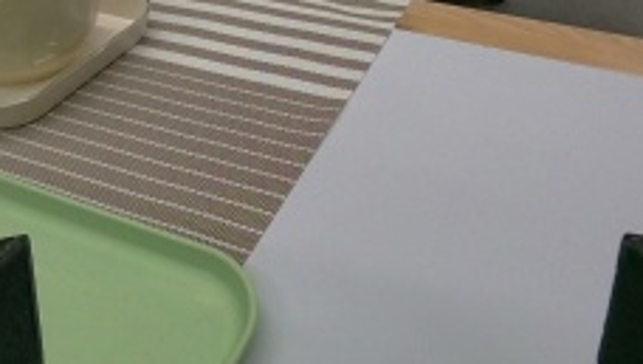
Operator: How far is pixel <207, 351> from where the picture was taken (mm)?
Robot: 219 mm
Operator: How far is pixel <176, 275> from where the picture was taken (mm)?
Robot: 245 mm
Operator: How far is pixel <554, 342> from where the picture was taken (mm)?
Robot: 234 mm
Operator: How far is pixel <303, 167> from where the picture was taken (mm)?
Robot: 304 mm
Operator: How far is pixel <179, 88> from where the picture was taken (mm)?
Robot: 354 mm
